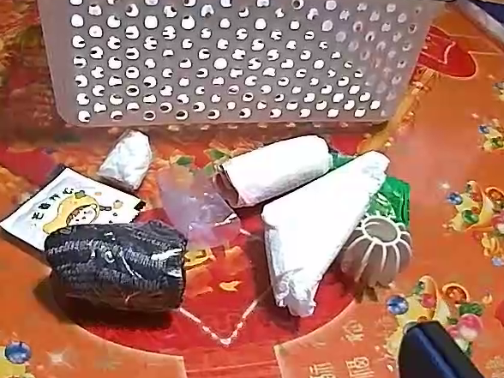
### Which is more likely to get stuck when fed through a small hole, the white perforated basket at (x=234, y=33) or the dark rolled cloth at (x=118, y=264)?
the white perforated basket

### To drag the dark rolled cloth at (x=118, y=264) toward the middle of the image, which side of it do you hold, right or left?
right

